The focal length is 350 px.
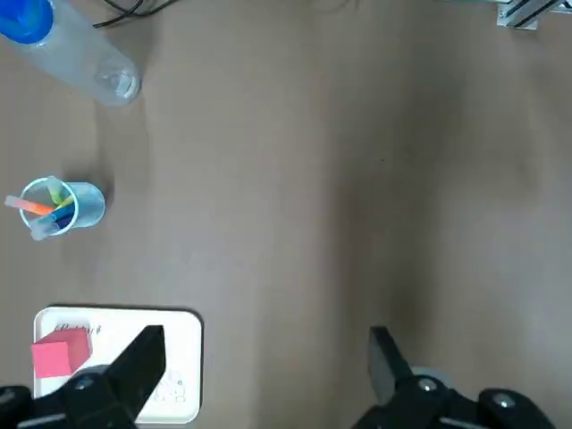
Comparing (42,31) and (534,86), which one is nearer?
(42,31)

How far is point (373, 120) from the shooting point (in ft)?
2.083

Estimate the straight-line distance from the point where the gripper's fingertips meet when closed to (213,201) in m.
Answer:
0.503

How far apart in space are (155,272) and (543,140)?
771mm

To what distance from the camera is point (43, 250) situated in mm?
630

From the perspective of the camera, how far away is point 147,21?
1.984 feet

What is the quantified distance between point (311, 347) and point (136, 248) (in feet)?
1.244

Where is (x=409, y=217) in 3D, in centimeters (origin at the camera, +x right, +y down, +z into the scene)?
(23.0, -0.3, 65.3)

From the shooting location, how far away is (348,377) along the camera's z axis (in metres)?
0.674

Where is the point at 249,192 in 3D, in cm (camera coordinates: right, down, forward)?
(-6.9, -4.9, 63.7)

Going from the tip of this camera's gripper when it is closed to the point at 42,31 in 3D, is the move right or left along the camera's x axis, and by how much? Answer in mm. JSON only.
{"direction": "left", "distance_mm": 265}

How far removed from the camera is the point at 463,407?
3.70 inches

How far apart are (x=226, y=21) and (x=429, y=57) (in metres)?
0.372

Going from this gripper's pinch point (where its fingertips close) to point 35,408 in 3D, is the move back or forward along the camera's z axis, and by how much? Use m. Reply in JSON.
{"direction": "back", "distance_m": 0.062}

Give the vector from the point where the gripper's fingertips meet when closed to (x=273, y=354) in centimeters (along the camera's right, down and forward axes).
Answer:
(-1.8, 20.9, 50.9)

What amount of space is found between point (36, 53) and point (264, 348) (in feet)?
1.869

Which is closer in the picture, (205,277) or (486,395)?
(486,395)

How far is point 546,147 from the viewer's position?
0.652m

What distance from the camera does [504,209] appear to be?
25.95 inches

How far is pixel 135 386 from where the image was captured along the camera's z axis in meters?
0.114

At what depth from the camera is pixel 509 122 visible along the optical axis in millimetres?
646

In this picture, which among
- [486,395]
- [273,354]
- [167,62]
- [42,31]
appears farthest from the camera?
[273,354]

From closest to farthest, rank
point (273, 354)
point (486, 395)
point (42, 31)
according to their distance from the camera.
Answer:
point (486, 395)
point (42, 31)
point (273, 354)

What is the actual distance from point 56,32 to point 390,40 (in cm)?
51.8

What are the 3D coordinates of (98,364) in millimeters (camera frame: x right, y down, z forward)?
(-358, 275, 652)

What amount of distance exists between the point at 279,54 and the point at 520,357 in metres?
0.748

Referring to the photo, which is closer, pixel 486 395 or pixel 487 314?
pixel 486 395
